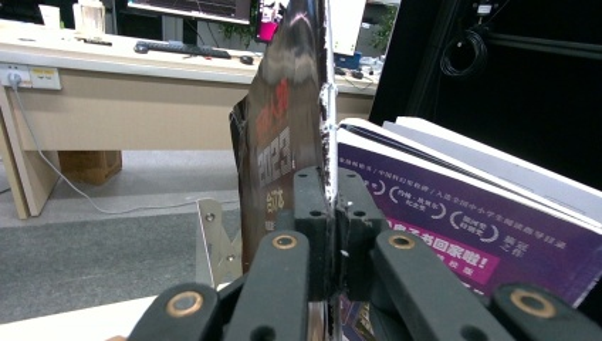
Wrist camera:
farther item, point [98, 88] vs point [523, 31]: point [98, 88]
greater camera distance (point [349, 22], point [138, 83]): point [349, 22]
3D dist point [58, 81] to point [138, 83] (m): 0.268
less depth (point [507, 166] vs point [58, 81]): point [507, 166]
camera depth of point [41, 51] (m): 1.098
